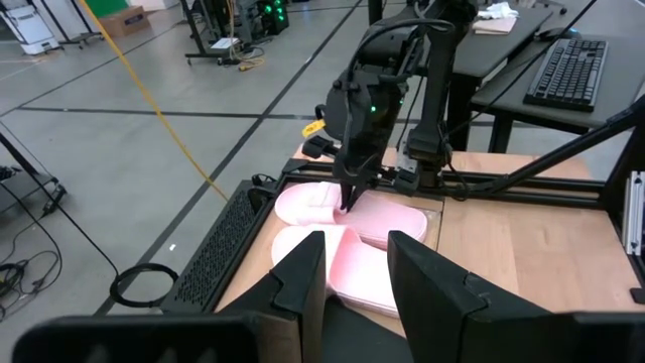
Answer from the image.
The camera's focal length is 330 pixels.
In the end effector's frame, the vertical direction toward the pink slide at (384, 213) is down.
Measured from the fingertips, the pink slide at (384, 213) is 16.7 inches away.
